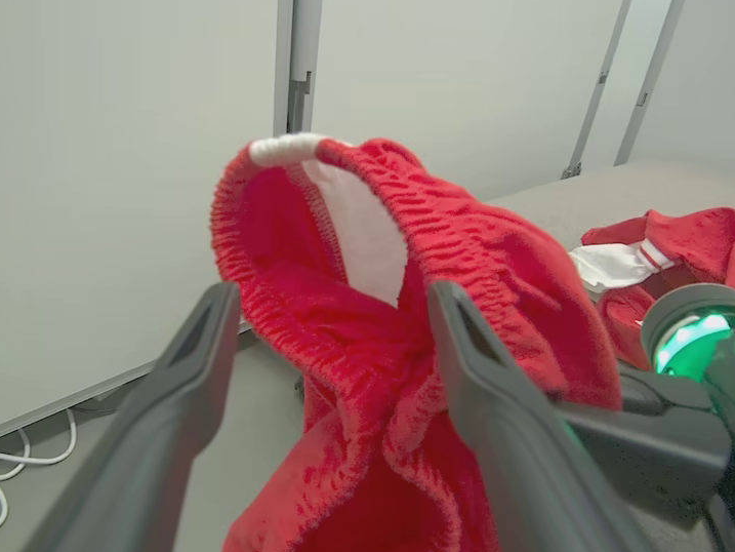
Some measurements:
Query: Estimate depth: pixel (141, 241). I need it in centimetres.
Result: 67.1 cm
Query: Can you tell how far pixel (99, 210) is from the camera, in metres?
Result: 0.612 m
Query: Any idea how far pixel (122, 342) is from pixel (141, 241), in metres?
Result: 0.160 m
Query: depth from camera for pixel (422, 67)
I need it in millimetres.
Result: 909 mm
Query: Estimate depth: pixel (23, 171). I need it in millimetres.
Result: 530 mm
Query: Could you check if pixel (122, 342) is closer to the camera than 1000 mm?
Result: Yes
